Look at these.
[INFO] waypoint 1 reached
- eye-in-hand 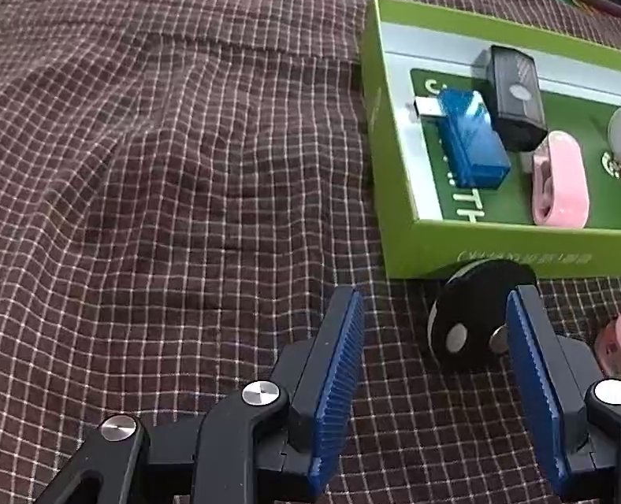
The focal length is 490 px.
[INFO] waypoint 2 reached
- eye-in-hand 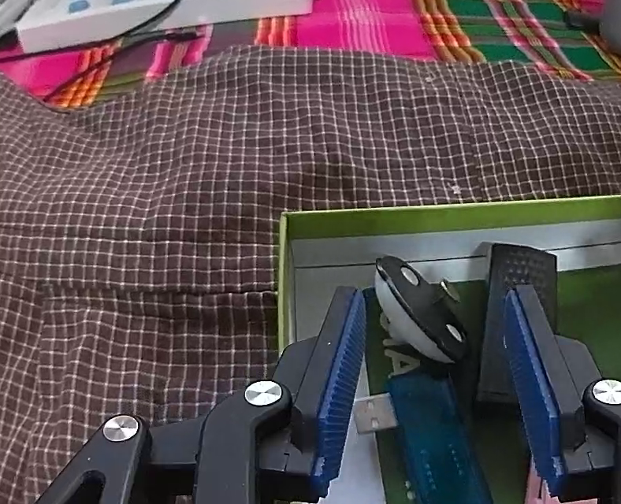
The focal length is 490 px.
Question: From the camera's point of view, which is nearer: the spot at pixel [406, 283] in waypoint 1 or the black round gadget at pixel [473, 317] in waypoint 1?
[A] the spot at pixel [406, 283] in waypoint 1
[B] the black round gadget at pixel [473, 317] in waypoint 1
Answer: B

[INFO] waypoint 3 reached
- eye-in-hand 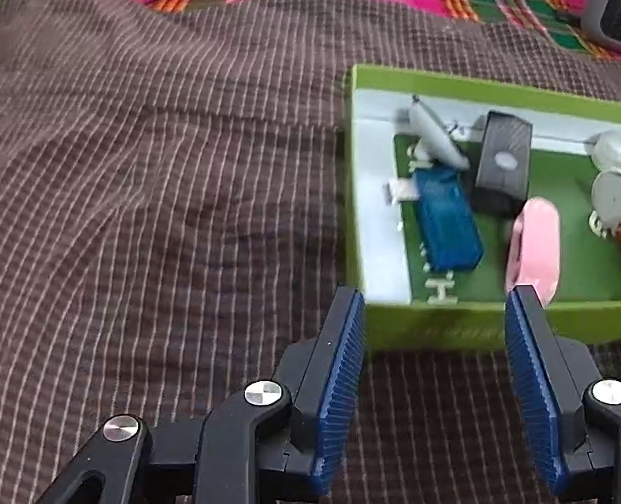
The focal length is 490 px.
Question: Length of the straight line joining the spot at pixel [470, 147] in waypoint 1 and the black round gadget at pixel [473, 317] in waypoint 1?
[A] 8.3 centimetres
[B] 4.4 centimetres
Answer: A

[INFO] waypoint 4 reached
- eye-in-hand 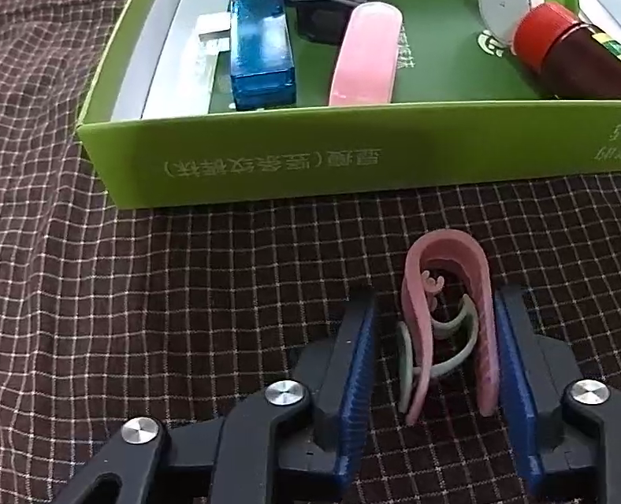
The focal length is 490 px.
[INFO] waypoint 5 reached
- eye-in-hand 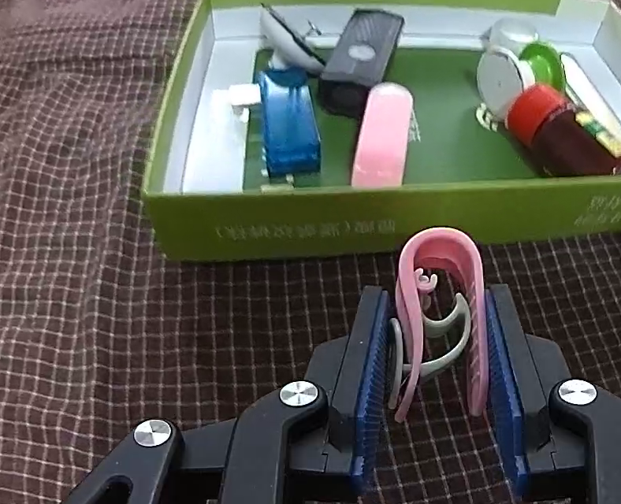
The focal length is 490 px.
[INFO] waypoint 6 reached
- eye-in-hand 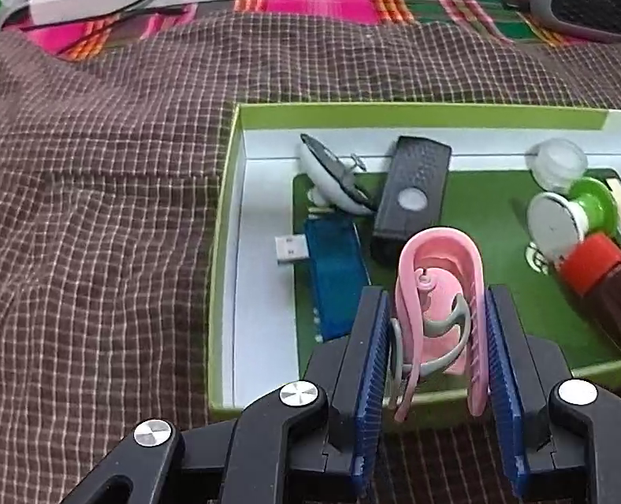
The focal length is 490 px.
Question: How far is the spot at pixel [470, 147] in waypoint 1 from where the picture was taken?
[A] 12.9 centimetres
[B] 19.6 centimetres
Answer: B

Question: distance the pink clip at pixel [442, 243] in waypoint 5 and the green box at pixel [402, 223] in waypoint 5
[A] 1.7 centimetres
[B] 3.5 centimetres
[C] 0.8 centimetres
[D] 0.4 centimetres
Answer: B

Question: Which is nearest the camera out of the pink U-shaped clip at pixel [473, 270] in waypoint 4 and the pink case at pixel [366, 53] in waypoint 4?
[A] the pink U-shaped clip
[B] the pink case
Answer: A

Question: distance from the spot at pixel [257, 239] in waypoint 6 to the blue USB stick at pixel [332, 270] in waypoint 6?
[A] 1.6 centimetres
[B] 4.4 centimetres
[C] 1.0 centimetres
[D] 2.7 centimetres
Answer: B

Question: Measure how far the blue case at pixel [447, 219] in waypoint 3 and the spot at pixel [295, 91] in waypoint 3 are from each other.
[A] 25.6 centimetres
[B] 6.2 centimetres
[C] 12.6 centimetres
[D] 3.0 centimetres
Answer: C

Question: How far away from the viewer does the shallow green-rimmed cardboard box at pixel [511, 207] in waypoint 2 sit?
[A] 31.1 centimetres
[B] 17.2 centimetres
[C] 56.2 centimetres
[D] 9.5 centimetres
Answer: B

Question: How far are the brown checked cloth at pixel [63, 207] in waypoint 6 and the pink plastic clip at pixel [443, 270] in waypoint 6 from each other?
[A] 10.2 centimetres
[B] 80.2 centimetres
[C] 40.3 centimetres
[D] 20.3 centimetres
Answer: D

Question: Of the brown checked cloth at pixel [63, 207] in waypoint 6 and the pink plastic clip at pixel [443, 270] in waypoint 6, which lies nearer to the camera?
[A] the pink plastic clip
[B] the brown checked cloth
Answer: A

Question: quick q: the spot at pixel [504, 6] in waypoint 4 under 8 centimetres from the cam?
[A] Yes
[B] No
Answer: B

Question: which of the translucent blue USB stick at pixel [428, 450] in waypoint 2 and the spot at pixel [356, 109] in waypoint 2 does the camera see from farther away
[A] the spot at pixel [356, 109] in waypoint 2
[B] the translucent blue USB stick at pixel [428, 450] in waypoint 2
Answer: A

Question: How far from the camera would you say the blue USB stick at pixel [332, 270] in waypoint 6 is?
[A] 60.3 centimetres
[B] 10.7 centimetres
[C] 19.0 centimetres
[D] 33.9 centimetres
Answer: C

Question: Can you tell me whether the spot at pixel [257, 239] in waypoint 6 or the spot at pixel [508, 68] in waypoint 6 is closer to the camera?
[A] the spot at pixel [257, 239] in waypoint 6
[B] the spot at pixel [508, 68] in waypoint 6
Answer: A

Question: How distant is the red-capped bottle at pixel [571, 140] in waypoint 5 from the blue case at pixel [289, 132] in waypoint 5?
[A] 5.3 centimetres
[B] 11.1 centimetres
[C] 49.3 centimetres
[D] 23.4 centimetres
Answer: B

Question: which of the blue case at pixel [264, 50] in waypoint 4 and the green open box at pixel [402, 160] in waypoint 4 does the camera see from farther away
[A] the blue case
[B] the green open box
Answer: A

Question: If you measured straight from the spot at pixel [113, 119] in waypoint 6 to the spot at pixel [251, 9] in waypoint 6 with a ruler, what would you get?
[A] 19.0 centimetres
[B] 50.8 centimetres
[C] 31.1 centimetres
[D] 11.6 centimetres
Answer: A

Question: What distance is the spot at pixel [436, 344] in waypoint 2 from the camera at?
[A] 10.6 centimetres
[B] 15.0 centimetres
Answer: B

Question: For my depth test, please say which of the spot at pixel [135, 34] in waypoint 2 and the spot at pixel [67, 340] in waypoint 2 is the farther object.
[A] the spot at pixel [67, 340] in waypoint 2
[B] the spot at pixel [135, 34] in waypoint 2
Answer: B

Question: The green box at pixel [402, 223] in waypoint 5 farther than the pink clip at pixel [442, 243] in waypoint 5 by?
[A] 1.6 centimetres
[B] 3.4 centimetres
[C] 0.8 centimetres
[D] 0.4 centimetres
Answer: B

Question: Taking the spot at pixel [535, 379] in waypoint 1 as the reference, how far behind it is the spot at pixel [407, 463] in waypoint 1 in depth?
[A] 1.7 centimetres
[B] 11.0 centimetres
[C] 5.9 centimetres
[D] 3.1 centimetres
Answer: C

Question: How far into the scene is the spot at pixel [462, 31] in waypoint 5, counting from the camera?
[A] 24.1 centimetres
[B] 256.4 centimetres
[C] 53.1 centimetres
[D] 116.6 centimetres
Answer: A

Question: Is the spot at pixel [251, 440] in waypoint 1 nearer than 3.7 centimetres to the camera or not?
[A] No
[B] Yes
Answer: A

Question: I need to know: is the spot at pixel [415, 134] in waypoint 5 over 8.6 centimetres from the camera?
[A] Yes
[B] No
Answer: A

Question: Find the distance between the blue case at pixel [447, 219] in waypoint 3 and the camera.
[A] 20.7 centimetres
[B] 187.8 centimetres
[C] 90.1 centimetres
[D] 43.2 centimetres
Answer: A

